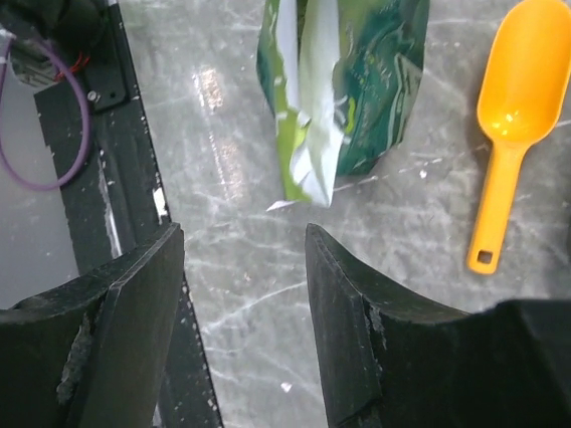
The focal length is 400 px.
The photo shows the orange scoop at (521, 96), relative to the base rail at (109, 147), on the right.
The displacement taking the green glossy bag at (356, 46) to the base rail at (109, 147), expressed in the camera's left/right, up/down and forward/back, is 23 centimetres left, 5 centimetres down and 18 centimetres forward.
